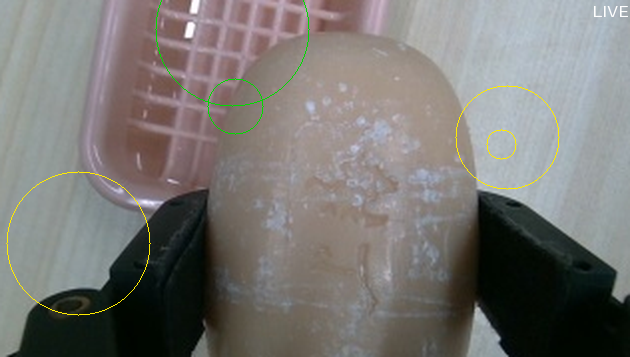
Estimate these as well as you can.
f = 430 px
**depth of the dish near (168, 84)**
0.150 m.

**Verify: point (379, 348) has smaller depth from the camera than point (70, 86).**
Yes.

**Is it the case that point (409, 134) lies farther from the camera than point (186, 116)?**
No.

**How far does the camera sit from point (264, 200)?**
0.076 m.

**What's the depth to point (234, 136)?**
0.083 m.

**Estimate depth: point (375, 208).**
0.076 m.

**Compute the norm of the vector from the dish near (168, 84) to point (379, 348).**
0.116 m.

